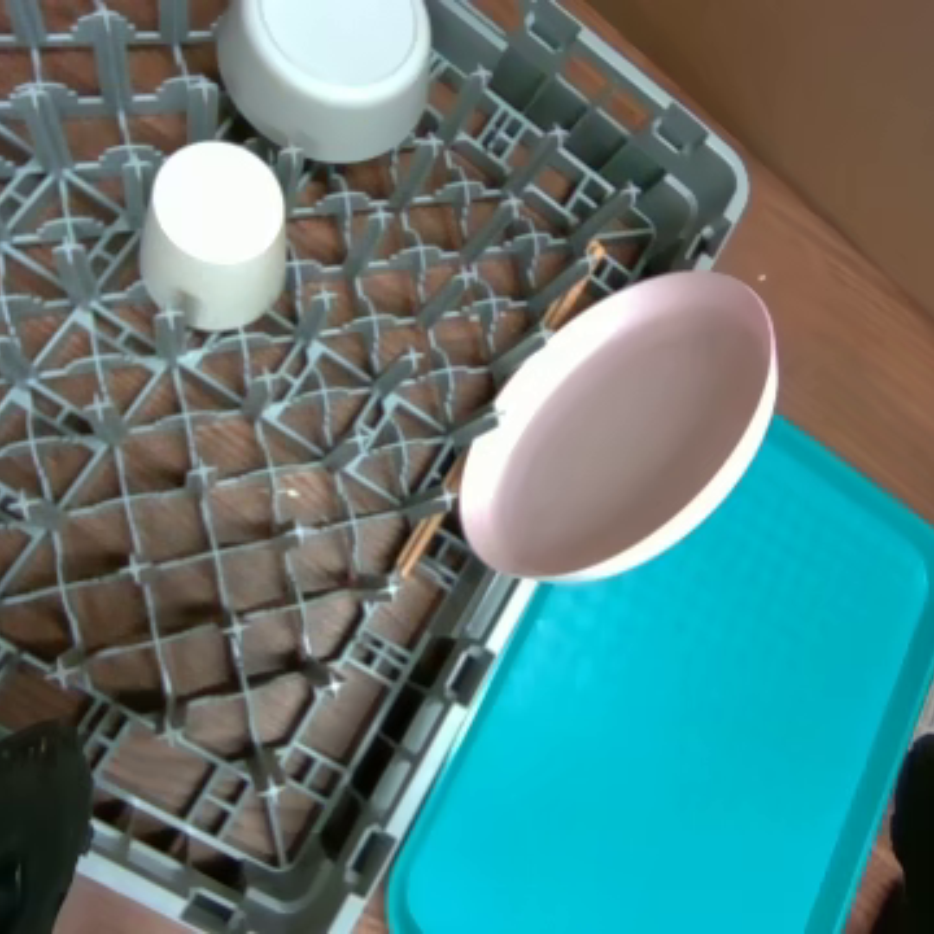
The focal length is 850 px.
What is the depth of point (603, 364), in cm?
46.9
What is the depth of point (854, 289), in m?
0.65
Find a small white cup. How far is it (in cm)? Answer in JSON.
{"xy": [214, 229], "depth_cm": 37.4}
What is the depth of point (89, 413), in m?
0.44
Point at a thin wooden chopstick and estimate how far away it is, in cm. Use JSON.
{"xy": [419, 548], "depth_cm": 49.1}
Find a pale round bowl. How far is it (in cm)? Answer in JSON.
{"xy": [330, 66], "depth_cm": 42.5}
